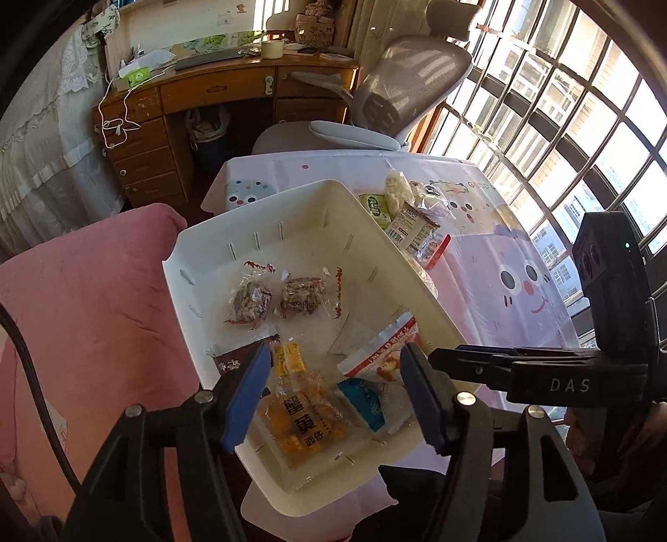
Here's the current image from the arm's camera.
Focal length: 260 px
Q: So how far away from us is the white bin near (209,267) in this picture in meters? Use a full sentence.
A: The range from the camera to the white bin near (209,267) is 0.325 meters.
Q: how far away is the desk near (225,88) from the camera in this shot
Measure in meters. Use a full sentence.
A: From the lens, the desk near (225,88) is about 0.749 meters away.
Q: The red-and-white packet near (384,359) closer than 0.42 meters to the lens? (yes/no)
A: Yes
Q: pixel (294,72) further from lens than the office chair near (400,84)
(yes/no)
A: Yes
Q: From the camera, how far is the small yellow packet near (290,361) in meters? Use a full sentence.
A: Seen from the camera, the small yellow packet near (290,361) lies at a depth of 0.261 meters.
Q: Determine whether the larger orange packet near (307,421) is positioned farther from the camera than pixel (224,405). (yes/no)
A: Yes
